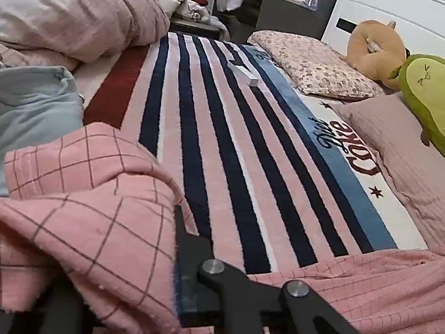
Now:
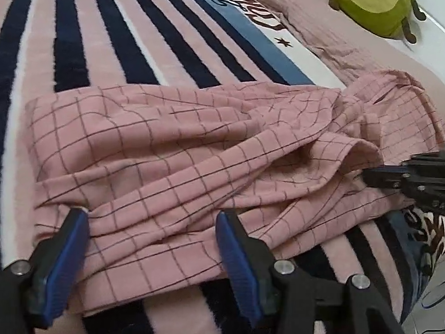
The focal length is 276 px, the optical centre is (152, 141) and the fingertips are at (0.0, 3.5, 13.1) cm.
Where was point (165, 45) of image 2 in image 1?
[276, 211]
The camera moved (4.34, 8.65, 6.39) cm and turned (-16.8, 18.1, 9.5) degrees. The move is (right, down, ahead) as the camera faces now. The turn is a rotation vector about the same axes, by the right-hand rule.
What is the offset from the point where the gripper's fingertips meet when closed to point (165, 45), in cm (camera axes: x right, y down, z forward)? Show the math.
Match in image 1: (276, 211)
Lens distortion: too large to triangulate
Depth by eye ≈ 32.8 cm
Right of the camera ≈ 1.6 cm
Down from the camera ≈ -11.8 cm
Offset = (right, down, depth) − fingertips = (1.6, -11.8, 32.8) − (0.0, 3.5, 13.1) = (1.6, -15.3, 19.7) cm
Between the fingers? no
